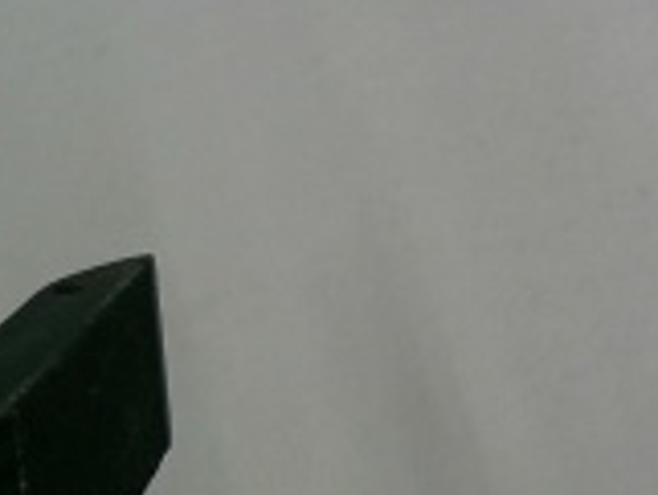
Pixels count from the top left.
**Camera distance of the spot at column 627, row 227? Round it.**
Roughly 0.25 m

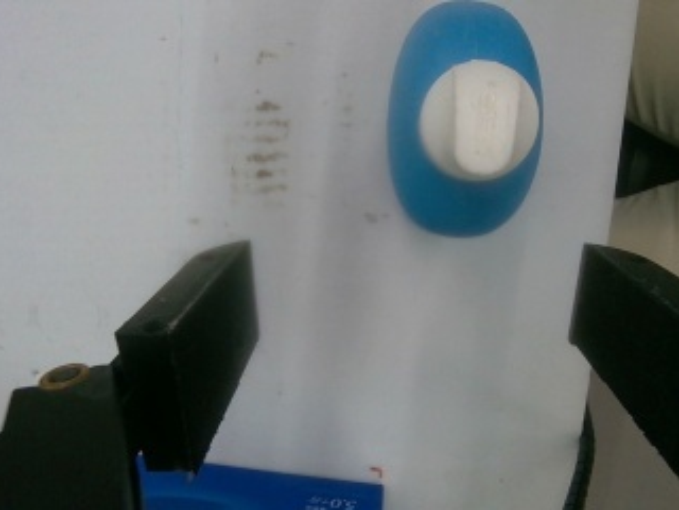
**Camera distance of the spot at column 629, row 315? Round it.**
Roughly 0.08 m

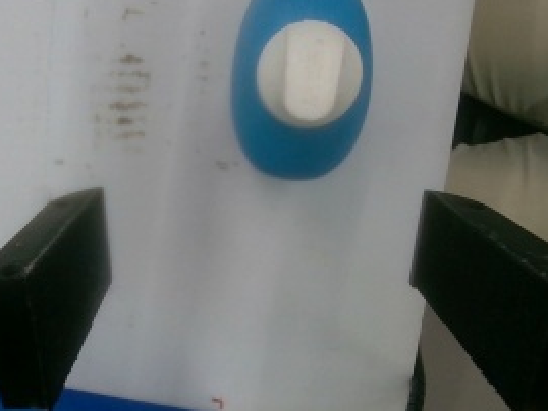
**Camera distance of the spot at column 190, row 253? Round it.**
Roughly 0.33 m

